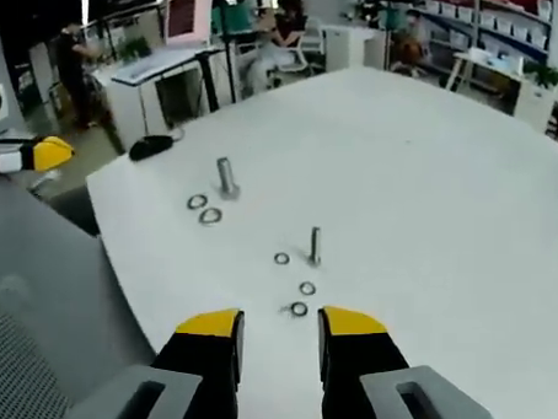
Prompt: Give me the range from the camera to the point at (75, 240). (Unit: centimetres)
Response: 30 centimetres

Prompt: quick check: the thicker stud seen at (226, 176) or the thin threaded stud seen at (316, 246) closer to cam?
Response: The thin threaded stud

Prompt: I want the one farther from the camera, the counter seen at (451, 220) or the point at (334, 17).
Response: The point at (334, 17)

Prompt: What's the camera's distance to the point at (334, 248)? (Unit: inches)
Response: 13 inches

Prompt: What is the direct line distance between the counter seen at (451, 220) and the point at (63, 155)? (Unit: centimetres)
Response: 53 centimetres

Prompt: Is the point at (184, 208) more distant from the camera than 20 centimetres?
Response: Yep

